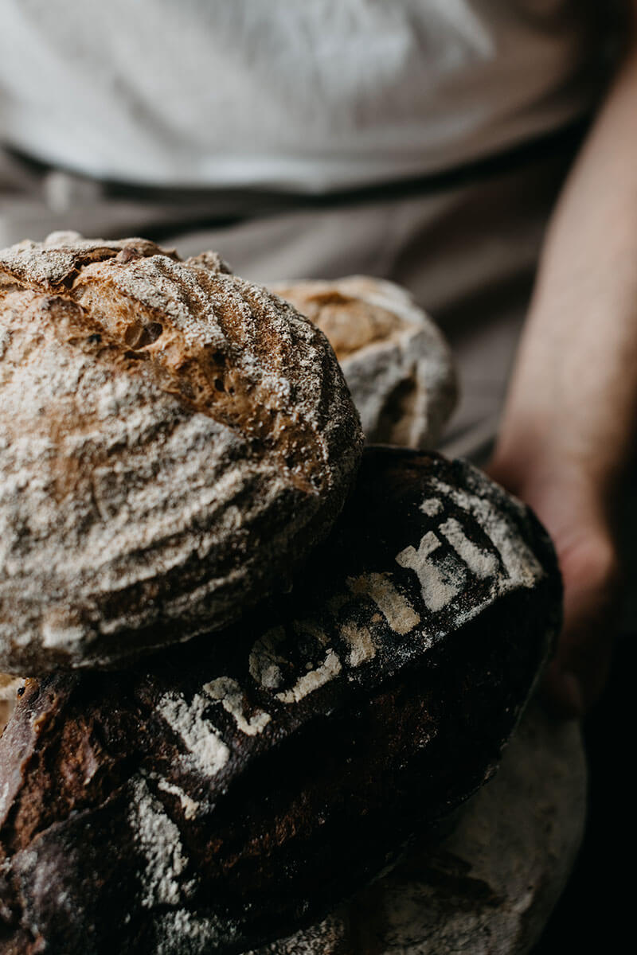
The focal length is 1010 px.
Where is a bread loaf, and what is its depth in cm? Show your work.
Location: (383, 355)
Opposite edges: (331, 282), (439, 438)
Span in the image = √((439 - 331)² + (438 - 282)²) = 190 px
Real span ≈ 11.0 cm
Depth = focal length · real span / span in the image = 1010 · 11.0 / 190 = 58.5 cm
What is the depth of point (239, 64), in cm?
74.4
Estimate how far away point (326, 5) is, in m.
0.72
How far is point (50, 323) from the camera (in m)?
0.40
